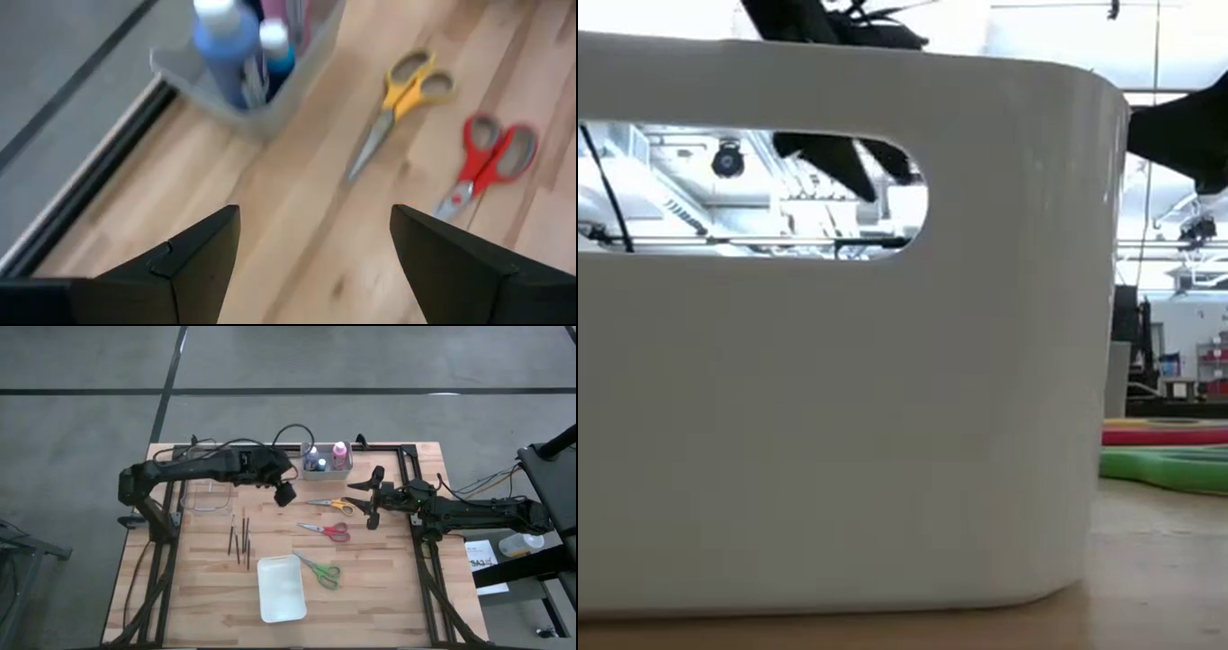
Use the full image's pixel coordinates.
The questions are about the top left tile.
Give the two-axis move, ignoring depth, that centers the gripper on the orange scissors @ x=396, y=97. (in centimetres)
11.1 right; 1.3 up
The orange scissors @ x=396, y=97: still ahead of the fingertips after they advance 60 cm in the direction they face?
no
